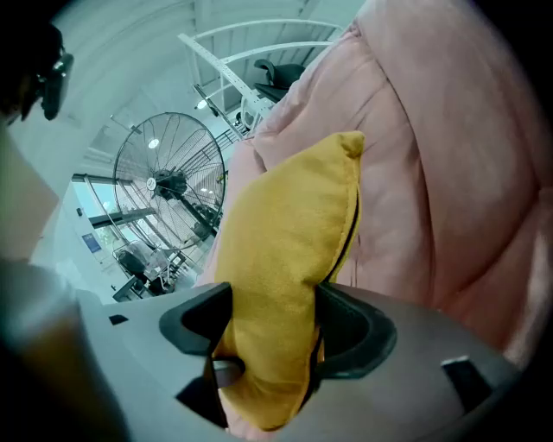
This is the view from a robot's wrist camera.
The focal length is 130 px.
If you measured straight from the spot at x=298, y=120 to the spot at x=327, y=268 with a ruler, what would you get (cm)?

26.2 cm

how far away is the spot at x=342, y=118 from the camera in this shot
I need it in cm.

15.9 cm

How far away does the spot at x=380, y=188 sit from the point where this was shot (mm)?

146 mm

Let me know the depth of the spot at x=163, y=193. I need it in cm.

59.1 cm

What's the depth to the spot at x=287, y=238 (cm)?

7.9 cm

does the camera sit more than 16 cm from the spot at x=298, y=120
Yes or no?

yes

